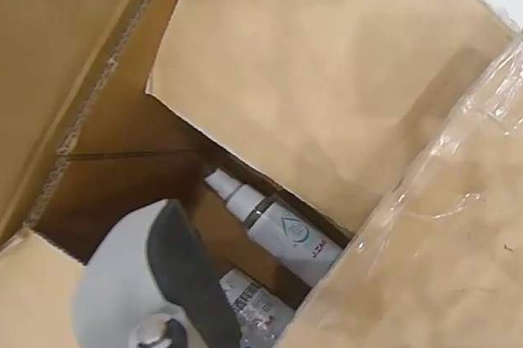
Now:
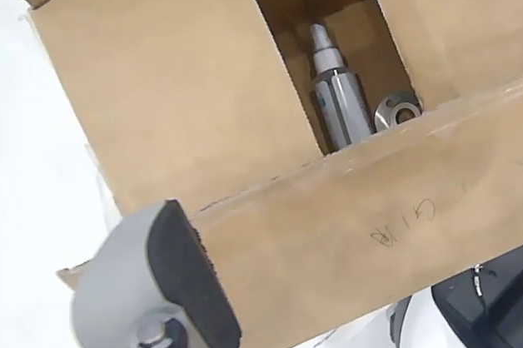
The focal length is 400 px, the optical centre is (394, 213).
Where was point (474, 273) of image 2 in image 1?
hidden
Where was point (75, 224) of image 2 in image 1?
out of view
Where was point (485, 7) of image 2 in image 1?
[336, 51]
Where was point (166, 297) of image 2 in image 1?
on the gripper
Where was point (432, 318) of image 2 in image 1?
hidden
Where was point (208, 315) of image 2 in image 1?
on the gripper
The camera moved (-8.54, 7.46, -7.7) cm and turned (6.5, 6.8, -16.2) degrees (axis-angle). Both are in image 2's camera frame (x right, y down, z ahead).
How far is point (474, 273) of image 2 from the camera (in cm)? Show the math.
In image 1: hidden, so can't triangulate
Estimated depth ≈ 81.0 cm
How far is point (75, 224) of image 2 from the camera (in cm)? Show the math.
In image 1: out of view, so can't triangulate
Estimated depth ≈ 32.2 cm
